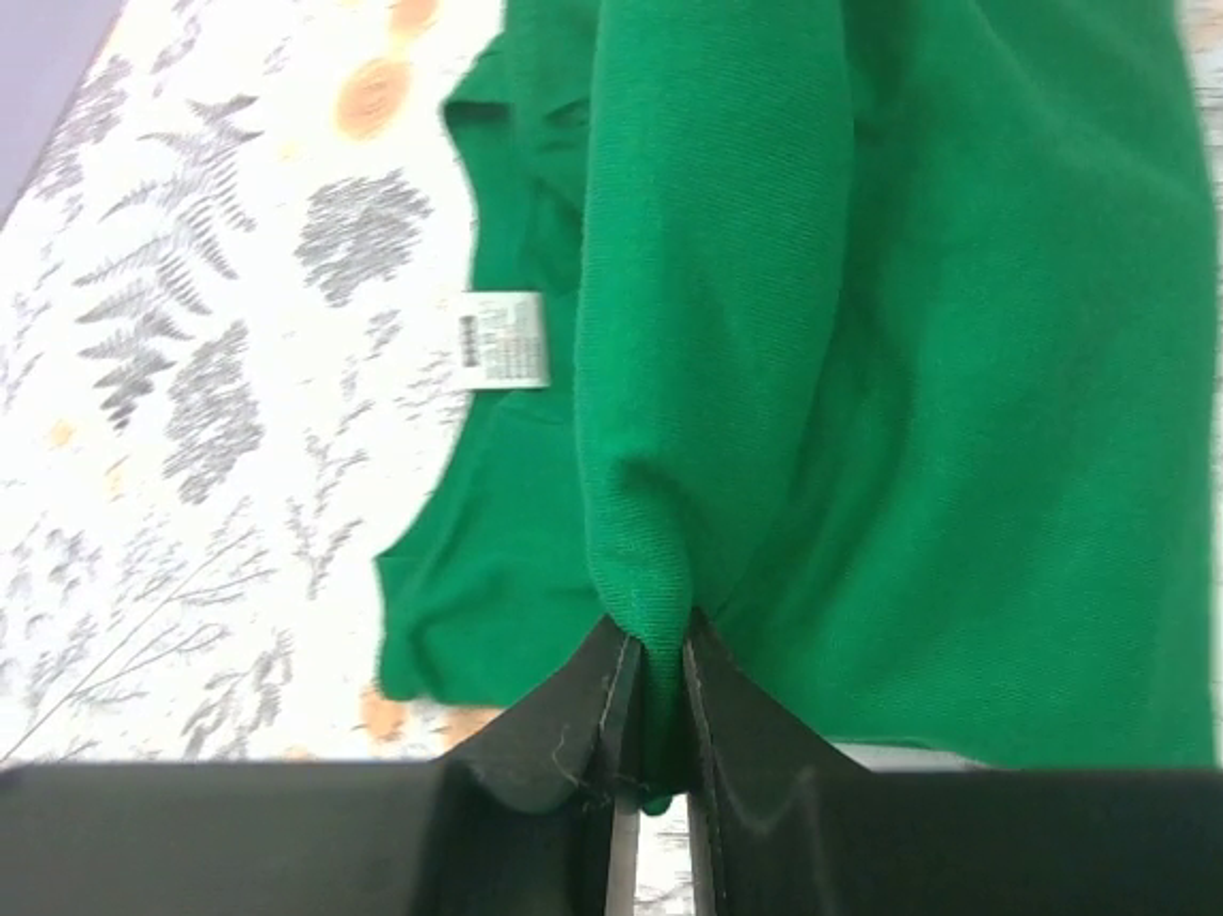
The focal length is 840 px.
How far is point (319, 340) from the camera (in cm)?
31.3
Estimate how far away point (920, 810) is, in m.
0.03
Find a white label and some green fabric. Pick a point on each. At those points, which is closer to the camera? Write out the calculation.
White label: pixel (500, 336), depth ≈ 27.4 cm
Green fabric: pixel (869, 261), depth ≈ 17.8 cm
Depths: 17.8 < 27.4
Closer: green fabric
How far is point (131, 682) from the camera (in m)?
0.31
